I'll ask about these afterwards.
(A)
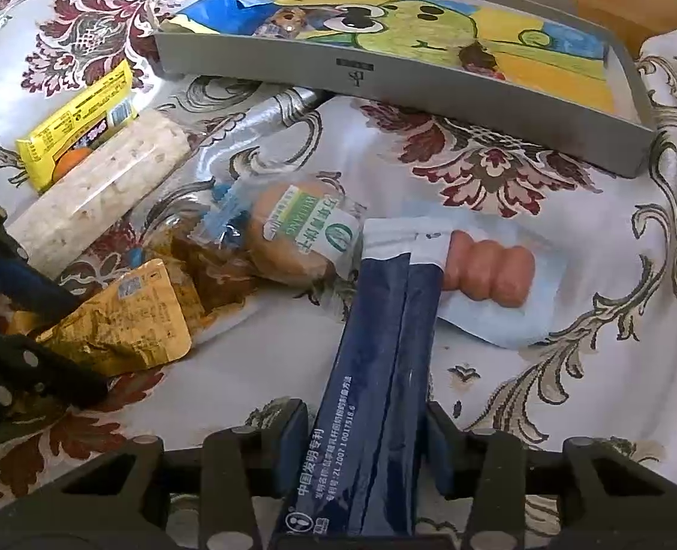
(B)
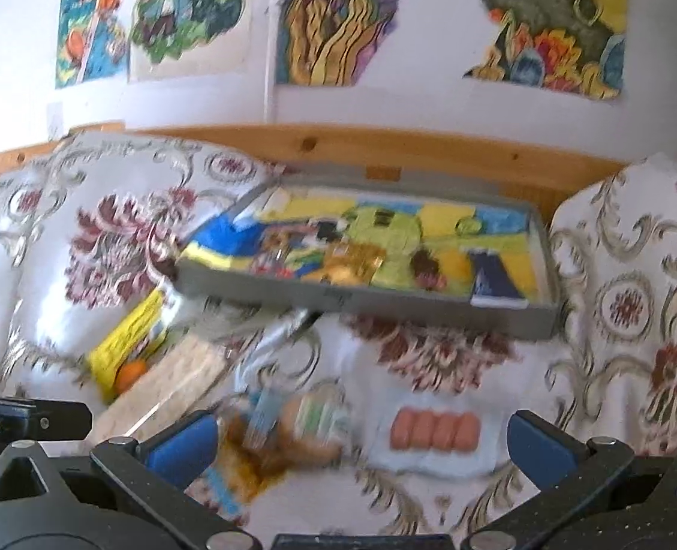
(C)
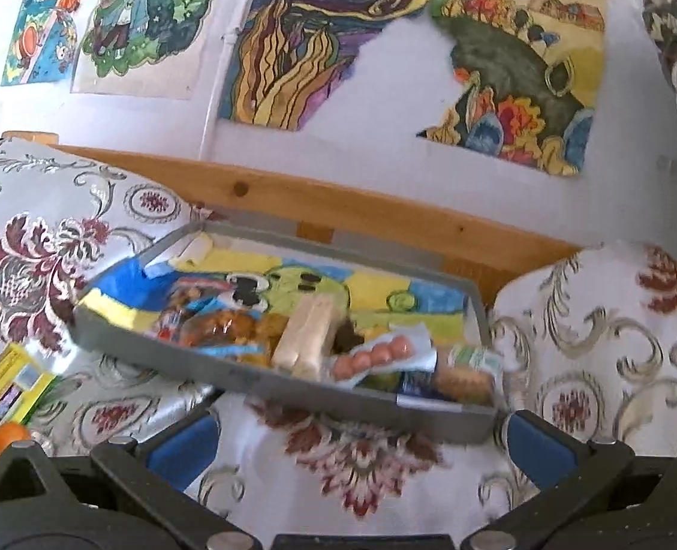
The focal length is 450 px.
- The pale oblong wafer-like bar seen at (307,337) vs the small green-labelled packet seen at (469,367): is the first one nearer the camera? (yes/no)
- no
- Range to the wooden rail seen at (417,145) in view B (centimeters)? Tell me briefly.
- 57.8 centimetres or so.
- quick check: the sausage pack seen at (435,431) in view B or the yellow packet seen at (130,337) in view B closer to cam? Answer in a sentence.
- The sausage pack is closer to the camera.
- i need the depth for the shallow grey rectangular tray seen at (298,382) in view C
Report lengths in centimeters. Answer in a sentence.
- That's 30.4 centimetres.
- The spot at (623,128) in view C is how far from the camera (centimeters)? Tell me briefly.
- Around 53.2 centimetres.
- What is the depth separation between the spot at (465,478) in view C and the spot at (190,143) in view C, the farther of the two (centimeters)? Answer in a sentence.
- My estimate is 36.8 centimetres.
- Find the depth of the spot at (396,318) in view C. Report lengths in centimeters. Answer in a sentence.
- I'd say 47.1 centimetres.
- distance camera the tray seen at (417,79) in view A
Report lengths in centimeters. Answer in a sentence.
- I'd estimate 24.0 centimetres.
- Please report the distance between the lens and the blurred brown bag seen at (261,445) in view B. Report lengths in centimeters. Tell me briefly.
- 29.1 centimetres or so.
